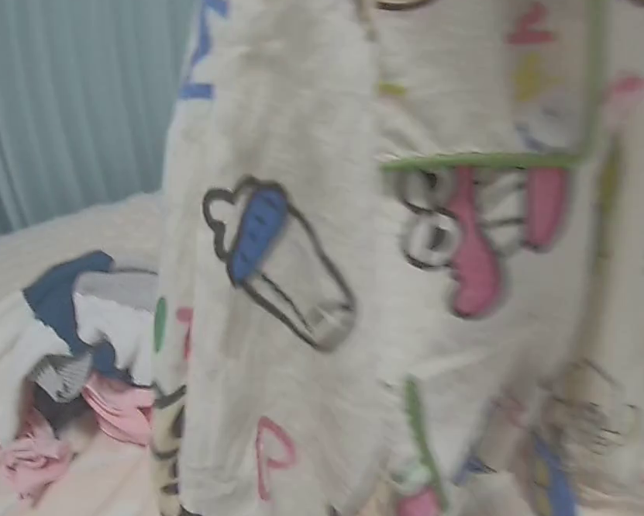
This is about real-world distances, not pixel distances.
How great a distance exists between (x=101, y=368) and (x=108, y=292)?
0.090 m

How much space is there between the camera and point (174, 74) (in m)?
1.341

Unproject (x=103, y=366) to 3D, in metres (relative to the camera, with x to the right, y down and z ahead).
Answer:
(-0.202, 0.090, 0.342)

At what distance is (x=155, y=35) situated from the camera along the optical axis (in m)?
1.249

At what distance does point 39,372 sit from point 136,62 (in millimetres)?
1226

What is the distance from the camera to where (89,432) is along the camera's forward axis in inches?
14.45

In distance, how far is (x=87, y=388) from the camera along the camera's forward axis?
343 millimetres

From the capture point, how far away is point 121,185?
4.431 feet

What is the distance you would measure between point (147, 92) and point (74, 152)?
0.300 m

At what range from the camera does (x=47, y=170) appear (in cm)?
119.1

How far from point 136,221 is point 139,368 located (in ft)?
2.305

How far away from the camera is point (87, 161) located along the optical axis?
1.264 metres

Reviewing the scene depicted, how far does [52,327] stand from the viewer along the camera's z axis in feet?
1.141

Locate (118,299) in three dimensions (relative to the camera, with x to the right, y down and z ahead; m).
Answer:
(-0.211, 0.036, 0.404)

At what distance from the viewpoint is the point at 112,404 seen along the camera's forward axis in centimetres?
34.7

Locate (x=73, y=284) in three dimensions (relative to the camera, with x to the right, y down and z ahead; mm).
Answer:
(-257, 18, 392)
